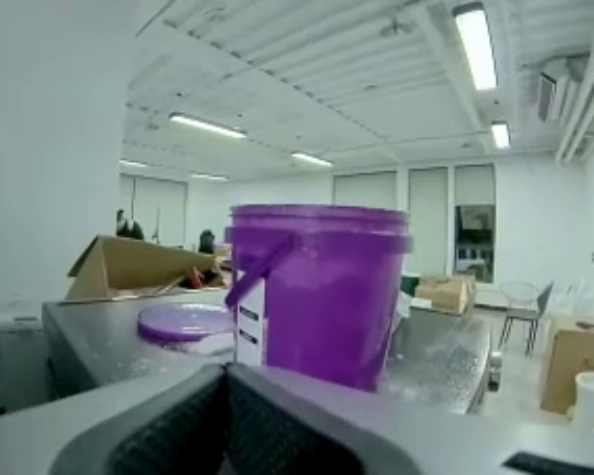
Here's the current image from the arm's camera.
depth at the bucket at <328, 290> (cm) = 22.1
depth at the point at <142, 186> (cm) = 432.9
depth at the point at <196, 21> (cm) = 201.0
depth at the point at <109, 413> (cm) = 6.2
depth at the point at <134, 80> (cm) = 276.7
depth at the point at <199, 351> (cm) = 33.8
